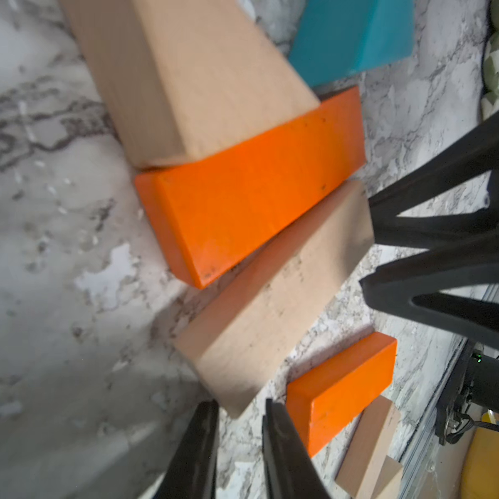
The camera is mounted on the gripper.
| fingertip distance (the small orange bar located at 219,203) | 6.7cm |
